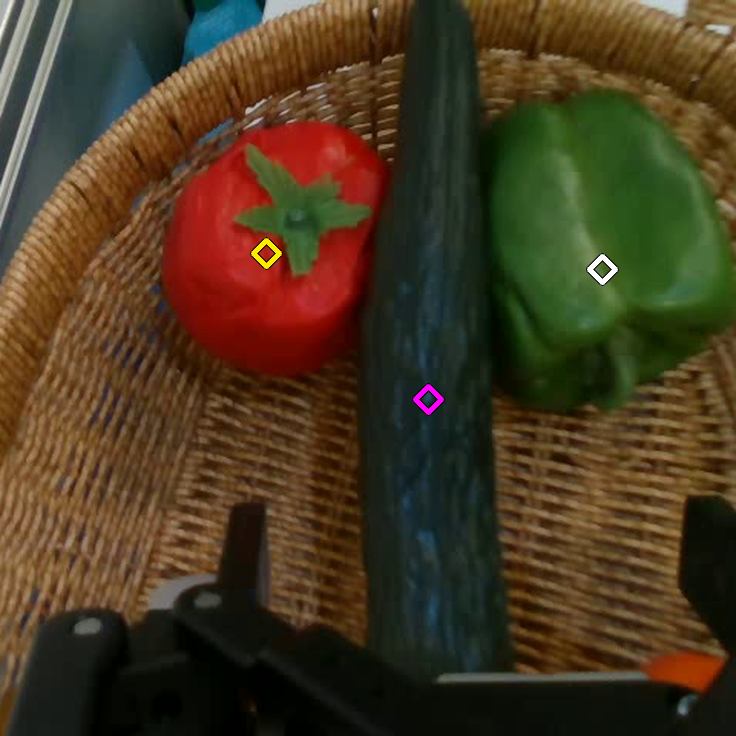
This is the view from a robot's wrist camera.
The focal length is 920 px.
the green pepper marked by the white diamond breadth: 6.1 cm
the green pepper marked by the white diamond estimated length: 9.0 cm
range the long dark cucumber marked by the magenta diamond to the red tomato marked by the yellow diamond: 6.2 cm
